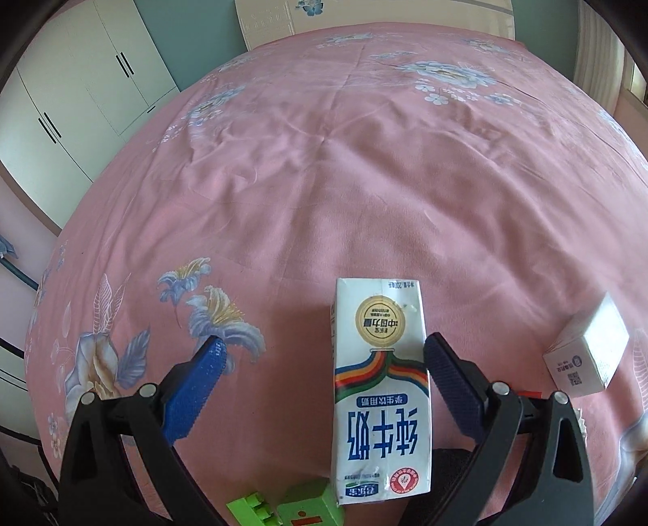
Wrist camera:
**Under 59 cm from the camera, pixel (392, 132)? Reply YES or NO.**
YES

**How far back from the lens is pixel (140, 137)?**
58.7 cm

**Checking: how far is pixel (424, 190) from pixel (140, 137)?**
91.6 cm

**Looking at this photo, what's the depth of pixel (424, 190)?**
19.9 cm

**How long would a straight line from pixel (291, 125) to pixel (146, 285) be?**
27.7 cm

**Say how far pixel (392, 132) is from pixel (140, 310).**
33.4 cm

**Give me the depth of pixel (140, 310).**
19.6 cm

